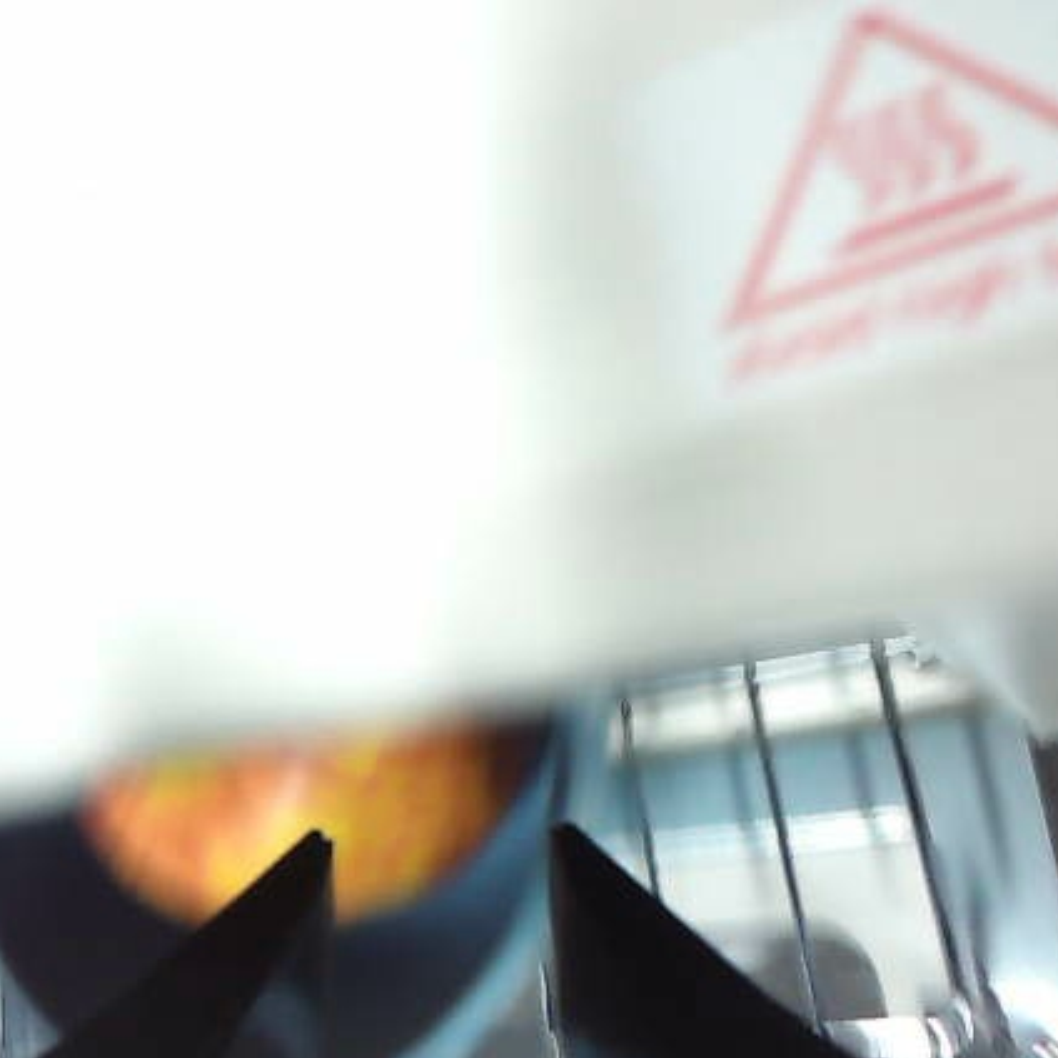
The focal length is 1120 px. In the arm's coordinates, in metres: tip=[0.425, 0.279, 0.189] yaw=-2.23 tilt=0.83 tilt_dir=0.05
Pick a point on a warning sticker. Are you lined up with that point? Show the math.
Warning sticker: pixel (929, 175)
Spot straight below the gripper: (820, 861)
Gap right in the image: about 0.063 m
Gap up in the image: about 0.034 m
Image right, in the arm's axes = (cos(yaw), sin(yaw)) = (cos(-2.23), sin(-2.23)) = (-0.612, -0.790)
Image up, in the arm's axes = (-sin(yaw), cos(yaw)) = (0.790, -0.612)
Move = gap right * image right + gap up * image up = 0.063 * (-0.612, -0.790) + 0.034 * (0.790, -0.612) = (-0.012, -0.071) m
New position = tip + move = (0.425, 0.279) + (-0.012, -0.071) = (0.413, 0.208) m
Distance to move = sqrt((-0.012)^2 + (-0.071)^2) = 0.072 m
Lined up (within 0.02 m)? 0.072 >= 0.02, so no
